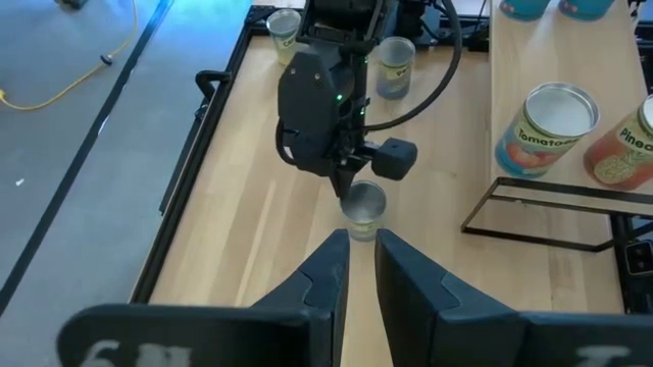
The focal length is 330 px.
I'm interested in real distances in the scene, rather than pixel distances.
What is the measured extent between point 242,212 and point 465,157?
415 millimetres

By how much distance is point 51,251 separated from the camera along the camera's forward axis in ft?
4.943

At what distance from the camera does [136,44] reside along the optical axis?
2081 millimetres

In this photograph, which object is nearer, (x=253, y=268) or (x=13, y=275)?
(x=253, y=268)

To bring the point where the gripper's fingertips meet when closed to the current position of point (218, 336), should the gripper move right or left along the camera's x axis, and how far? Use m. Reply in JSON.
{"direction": "left", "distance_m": 0.022}

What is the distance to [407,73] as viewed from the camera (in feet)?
2.004

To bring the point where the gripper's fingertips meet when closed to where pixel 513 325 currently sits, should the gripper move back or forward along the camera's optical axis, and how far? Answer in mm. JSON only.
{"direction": "back", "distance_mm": 72}

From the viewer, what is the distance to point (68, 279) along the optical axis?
143.6cm

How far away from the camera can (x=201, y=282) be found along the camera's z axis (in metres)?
0.547

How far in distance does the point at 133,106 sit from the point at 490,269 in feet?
6.534

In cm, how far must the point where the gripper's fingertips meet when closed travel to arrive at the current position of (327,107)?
22.2

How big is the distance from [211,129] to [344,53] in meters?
0.431

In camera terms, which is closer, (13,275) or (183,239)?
(183,239)

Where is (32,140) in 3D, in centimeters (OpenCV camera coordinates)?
(-165.1, -26.2, 181.3)

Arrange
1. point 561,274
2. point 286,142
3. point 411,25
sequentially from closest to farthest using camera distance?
point 286,142
point 561,274
point 411,25

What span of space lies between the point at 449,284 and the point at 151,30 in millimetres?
2602

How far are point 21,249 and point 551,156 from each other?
207.3cm

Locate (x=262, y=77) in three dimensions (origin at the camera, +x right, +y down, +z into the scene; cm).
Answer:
(-14.7, -24.1, 72.5)

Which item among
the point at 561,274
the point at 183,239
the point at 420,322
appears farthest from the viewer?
the point at 183,239

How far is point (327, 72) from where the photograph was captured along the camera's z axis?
11.54 inches

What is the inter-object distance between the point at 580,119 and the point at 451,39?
0.438 m

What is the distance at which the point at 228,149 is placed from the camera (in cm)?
65.5

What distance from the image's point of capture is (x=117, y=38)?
2130 millimetres

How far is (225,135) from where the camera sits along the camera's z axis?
2.198ft

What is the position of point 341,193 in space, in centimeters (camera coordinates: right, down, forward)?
(1.7, 0.8, 46.6)

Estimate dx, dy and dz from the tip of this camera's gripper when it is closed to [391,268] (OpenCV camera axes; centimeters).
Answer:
(0.5, 0.1, -2.7)

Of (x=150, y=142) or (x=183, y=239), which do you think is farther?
(x=150, y=142)
